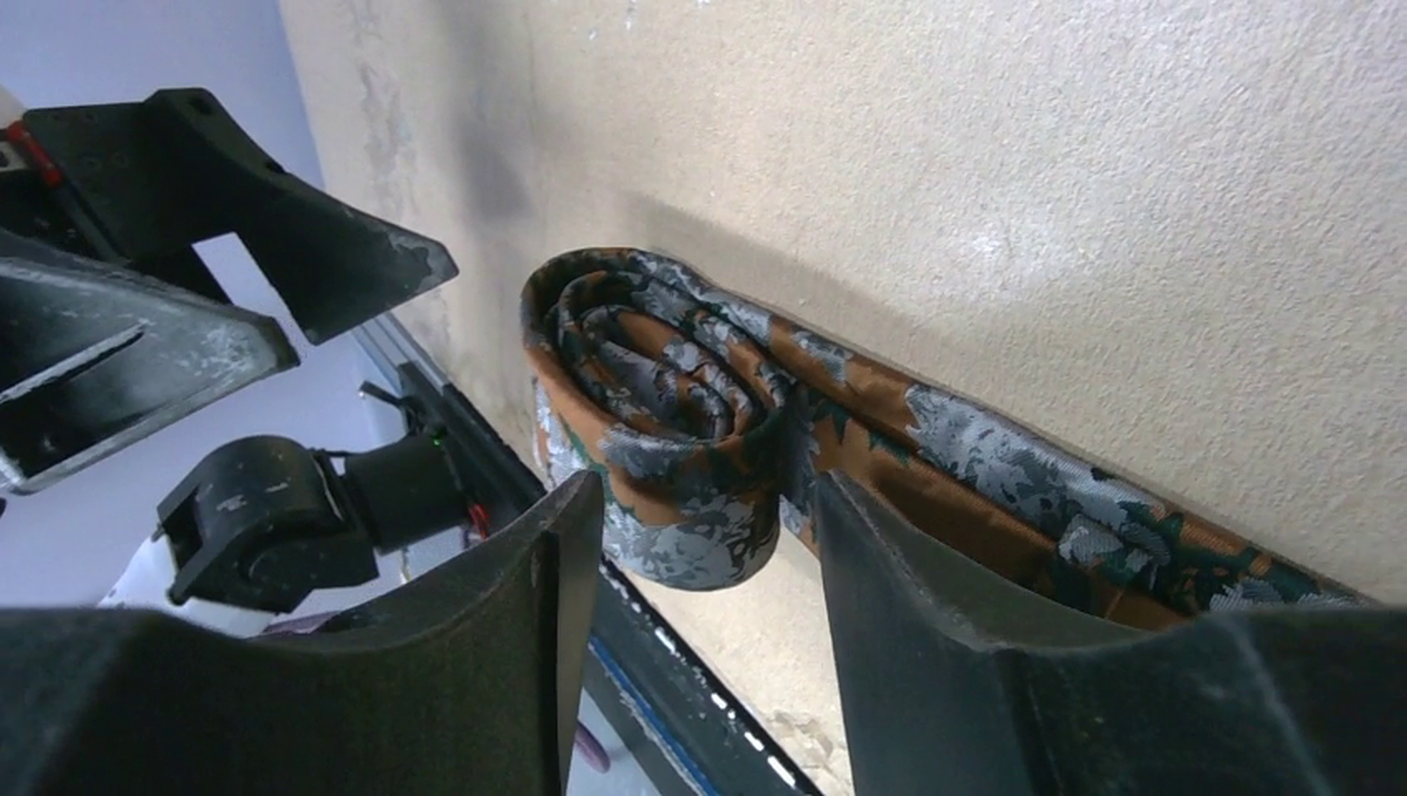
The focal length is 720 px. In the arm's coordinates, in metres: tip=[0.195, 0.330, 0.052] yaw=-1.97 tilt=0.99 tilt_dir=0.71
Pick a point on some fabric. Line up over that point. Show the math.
Fabric: pixel (705, 402)
Going straight down, the gripper lands at: (714, 481)
Gap right in the picture ≈ -0.023 m
Gap up in the picture ≈ 0.005 m
Picture right, in the arm's axes = (cos(yaw), sin(yaw)) = (cos(-1.97), sin(-1.97)) = (-0.389, -0.921)
Picture up, in the arm's axes = (-sin(yaw), cos(yaw)) = (0.921, -0.389)
Move = gap right × picture right + gap up × picture up = -0.023 × (-0.389, -0.921) + 0.005 × (0.921, -0.389) = (0.014, 0.019) m
Goal = tip + move = (0.195, 0.330) + (0.014, 0.019) = (0.209, 0.349) m
Distance to move = √(0.014² + 0.019²) = 0.024 m
Already lined up (within 0.02 m)? 0.024 ≥ 0.02, so no
